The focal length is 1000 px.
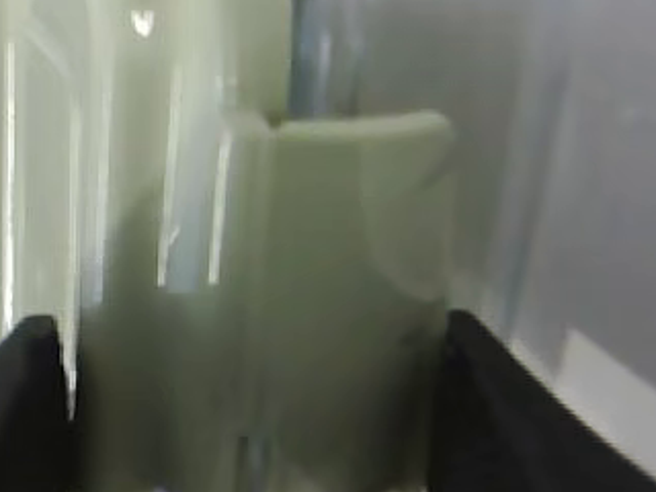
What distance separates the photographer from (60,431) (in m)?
0.111

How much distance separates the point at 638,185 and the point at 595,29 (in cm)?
2.0

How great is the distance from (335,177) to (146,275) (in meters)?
0.021

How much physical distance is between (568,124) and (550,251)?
17mm

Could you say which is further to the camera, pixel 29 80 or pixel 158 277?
pixel 29 80

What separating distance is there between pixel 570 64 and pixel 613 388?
0.040 m

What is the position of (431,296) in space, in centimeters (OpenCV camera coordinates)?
(1.0, 0.5, 9.7)

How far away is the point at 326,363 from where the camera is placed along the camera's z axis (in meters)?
0.094

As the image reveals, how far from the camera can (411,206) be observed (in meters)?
0.091

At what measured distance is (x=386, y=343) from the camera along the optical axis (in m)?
0.097

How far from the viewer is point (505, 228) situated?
14.2cm

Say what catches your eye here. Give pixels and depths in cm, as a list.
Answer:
- lunch box [187,228]: 8.9 cm

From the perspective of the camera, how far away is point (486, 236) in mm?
145

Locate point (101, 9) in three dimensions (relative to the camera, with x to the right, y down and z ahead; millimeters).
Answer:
(-21, -22, 91)

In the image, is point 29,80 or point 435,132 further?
point 29,80

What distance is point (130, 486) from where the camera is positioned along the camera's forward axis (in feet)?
0.347

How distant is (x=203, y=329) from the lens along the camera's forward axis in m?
0.090
